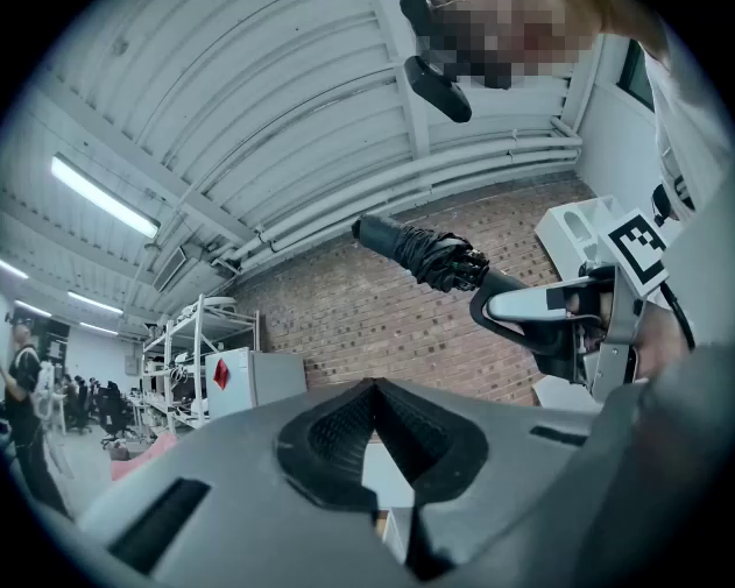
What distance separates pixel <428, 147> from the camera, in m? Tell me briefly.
Roughly 1.12 m.
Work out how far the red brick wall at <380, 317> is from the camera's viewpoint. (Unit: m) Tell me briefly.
1.31 m or so.
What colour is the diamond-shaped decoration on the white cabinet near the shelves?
red
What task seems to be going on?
handling a folded umbrella with a gripper
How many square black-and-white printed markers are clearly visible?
one
